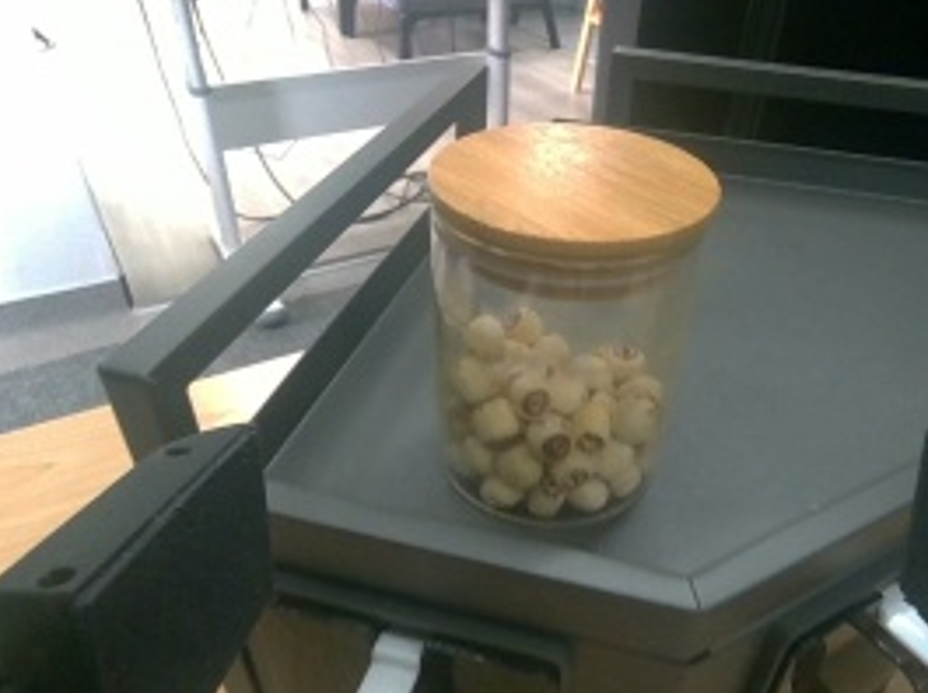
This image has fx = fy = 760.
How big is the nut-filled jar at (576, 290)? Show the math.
Physical span ≈ 9.3 cm
Edges: (576, 127), (576, 512)
Apparent span = 512 - 127 = 385 px
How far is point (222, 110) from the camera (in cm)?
174.9
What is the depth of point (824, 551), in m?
0.165
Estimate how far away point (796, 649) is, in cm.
17.9
